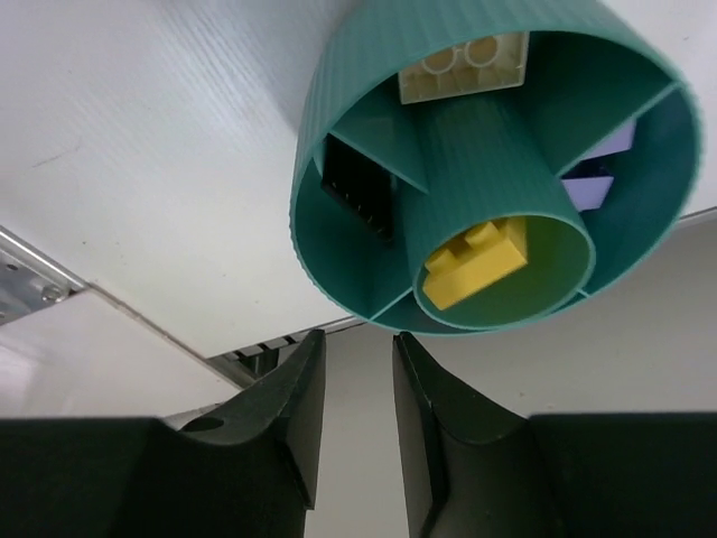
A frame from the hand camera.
* **extra depth of the surface at column 359, row 520 over the surface at column 173, row 445:** 305 mm
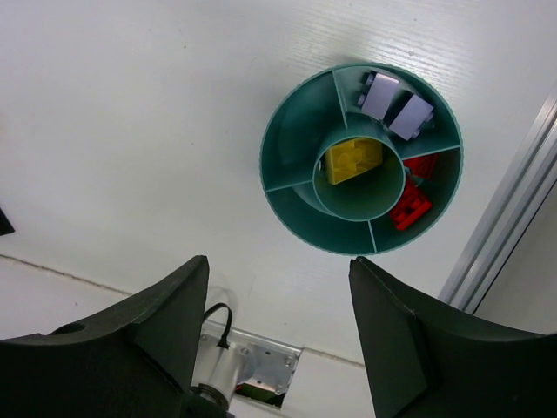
* **extra depth of the surface at column 237, row 200 over the surface at column 172, row 403:** 288 mm
